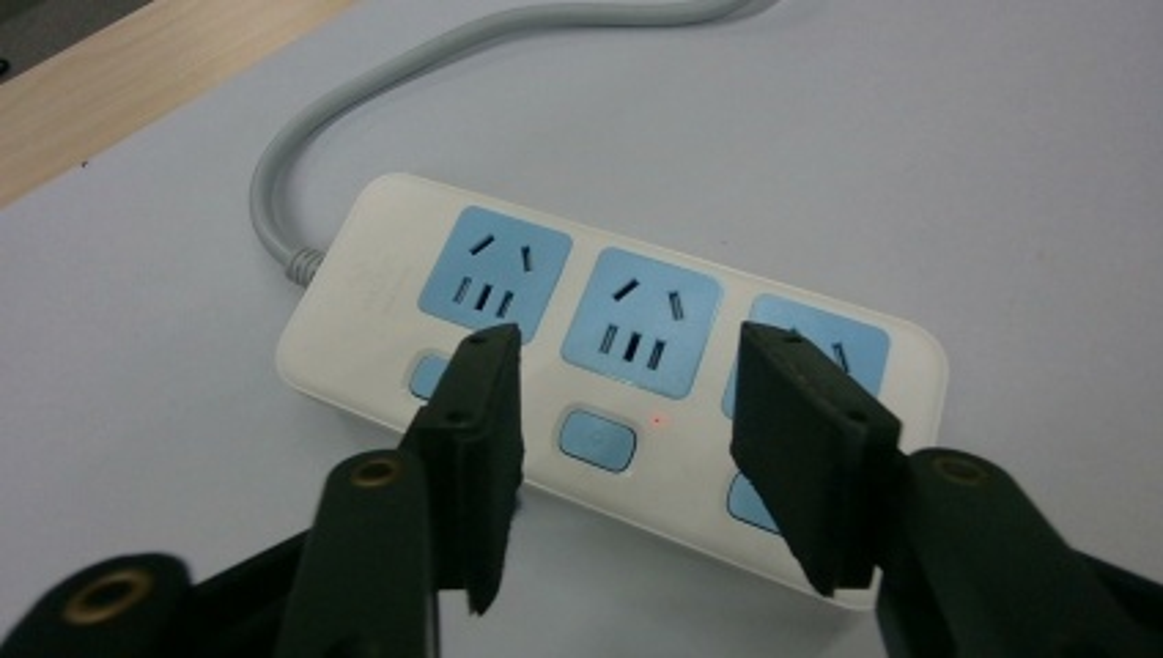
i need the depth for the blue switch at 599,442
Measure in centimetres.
14.4cm.
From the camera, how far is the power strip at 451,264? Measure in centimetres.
16.5cm.
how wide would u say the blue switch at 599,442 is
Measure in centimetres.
1.1cm.
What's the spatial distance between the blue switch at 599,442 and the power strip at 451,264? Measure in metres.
0.064m.
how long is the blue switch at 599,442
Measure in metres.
0.018m.
